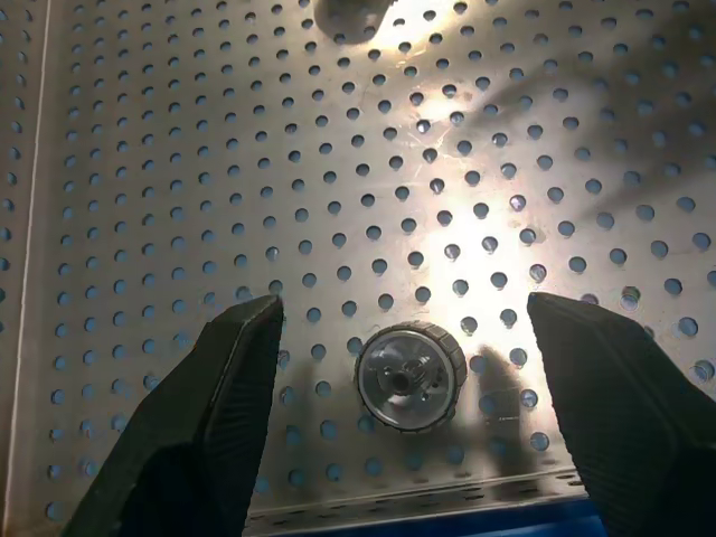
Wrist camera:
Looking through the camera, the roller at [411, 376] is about 6 in away.
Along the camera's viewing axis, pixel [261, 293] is 7 in out.
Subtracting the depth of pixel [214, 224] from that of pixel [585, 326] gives -5 in.
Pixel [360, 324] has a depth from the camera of 7 in.
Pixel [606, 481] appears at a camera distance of 3 in.
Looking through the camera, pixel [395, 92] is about 8 in away.
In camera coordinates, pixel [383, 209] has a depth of 7 in.
